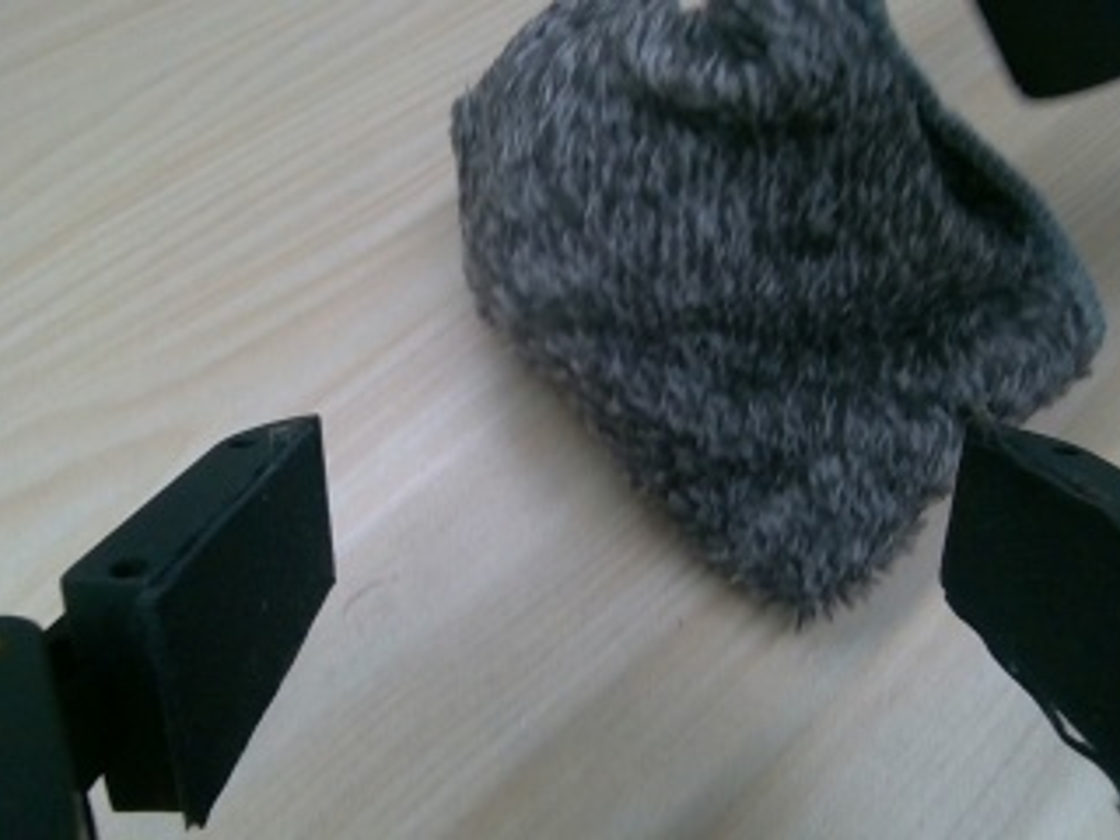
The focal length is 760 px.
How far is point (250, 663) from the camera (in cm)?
7.9
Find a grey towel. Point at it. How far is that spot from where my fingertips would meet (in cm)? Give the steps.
Where the fingertips would meet: pixel (635, 470), depth ~ 11.4 cm
Grey towel: pixel (775, 267), depth ~ 13.3 cm
Ahead = object depth - fingertip depth = 13.3 - 11.4 = 1.9 cm
Right of the fingertips ~ 2.6 cm
Down from the fingertips ~ -3.4 cm
Straight-line distance = sqrt(ahead**2 + right**2 + down**2) = sqrt(1.9**2 + 2.6**2 + (-3.4)**2) = 4.7 cm
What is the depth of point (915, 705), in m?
0.138
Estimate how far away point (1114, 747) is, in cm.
7.2
